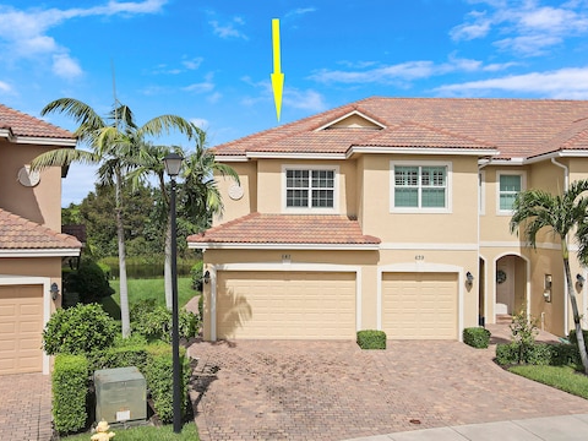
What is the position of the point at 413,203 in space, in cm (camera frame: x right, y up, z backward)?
(389, 54, -1645)

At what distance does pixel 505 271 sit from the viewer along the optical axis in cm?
2005

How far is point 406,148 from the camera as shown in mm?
15943

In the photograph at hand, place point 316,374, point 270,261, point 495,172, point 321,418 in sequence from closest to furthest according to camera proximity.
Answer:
point 321,418
point 316,374
point 270,261
point 495,172

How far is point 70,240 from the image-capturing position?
42.7 ft

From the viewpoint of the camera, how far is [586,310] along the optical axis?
16515 mm

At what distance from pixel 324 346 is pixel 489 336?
5.09 metres

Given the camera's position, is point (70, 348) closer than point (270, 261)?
Yes

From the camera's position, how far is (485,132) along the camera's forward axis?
20103 mm

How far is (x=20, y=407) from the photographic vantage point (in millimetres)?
10325

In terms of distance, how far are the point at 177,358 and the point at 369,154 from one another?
964 centimetres

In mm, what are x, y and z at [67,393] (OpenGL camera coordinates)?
(-3996, -3066, -8958)

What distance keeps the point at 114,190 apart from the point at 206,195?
8.28 ft

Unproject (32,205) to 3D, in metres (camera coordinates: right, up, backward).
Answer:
(-7.60, 0.45, -14.73)

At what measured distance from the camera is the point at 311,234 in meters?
16.2

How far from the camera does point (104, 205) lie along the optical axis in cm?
4267

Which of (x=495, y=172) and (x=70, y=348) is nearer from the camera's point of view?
(x=70, y=348)

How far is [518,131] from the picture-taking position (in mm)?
20268

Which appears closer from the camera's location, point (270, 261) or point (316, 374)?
point (316, 374)

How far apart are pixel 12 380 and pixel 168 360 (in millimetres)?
5194

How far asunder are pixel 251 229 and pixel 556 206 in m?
8.85

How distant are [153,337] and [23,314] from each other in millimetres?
3240

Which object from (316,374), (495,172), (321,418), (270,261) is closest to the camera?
(321,418)
